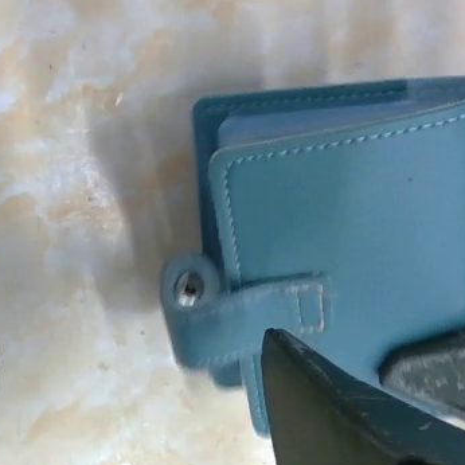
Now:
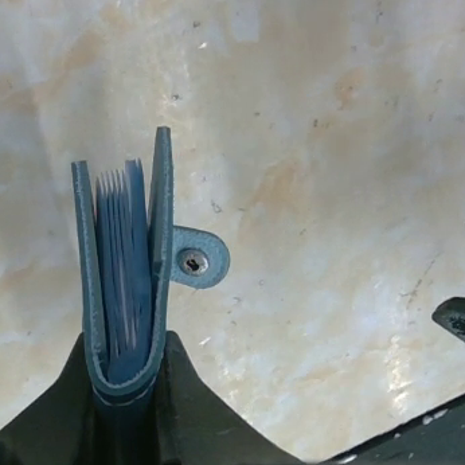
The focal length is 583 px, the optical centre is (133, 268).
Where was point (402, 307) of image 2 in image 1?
hidden
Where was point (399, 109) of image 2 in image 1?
hidden
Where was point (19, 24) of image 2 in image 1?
[111, 134]
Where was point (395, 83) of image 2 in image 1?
hidden
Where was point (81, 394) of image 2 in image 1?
on the gripper
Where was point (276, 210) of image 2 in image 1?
hidden
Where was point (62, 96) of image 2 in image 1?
[141, 215]
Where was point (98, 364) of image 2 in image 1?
on the gripper
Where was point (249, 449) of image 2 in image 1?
on the gripper
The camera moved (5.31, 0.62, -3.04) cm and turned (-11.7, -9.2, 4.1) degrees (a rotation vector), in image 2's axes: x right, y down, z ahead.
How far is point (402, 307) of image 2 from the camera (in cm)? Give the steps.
In image 1: hidden, so can't triangulate
Depth: about 30.4 cm
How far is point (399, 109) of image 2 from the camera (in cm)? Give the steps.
In image 1: hidden, so can't triangulate
Depth: about 25.2 cm
